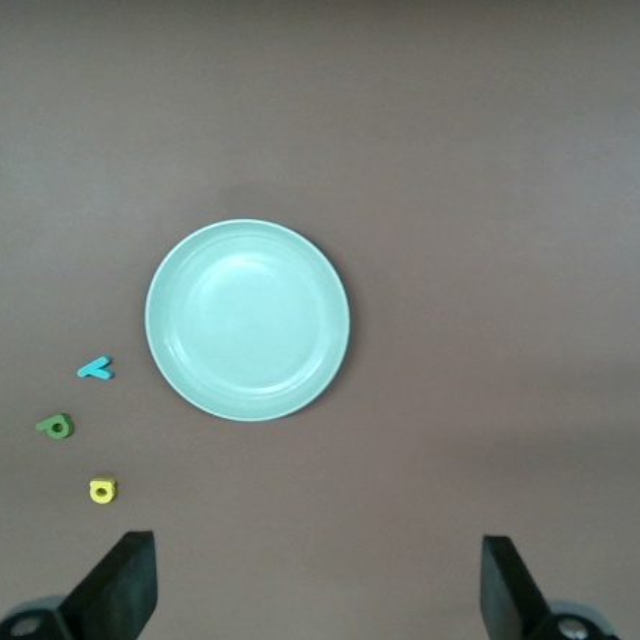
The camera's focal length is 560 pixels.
**Verify: width of the blue plate near (x=246, y=301) > 14 centimetres? (yes/no)**
Yes.

**Please tell me the depth of the blue plate near (x=246, y=301) as seen from the camera. (Unit: centimeters) Reply in plain English.**
55.4 centimetres from the camera.

